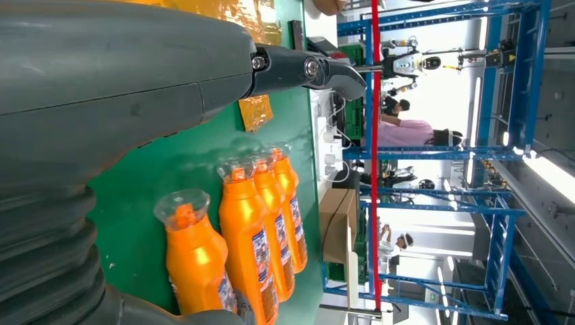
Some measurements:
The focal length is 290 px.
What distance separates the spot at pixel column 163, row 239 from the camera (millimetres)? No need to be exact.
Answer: about 324mm
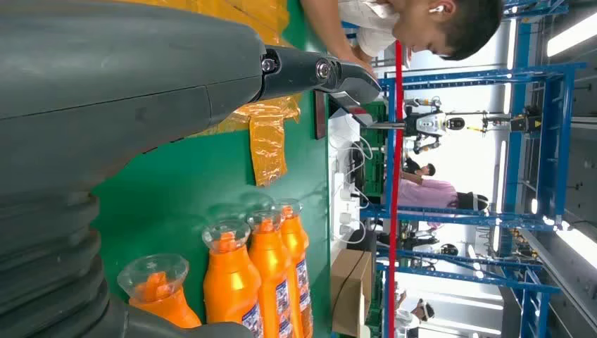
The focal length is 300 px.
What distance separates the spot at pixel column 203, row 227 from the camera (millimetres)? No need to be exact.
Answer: about 381mm
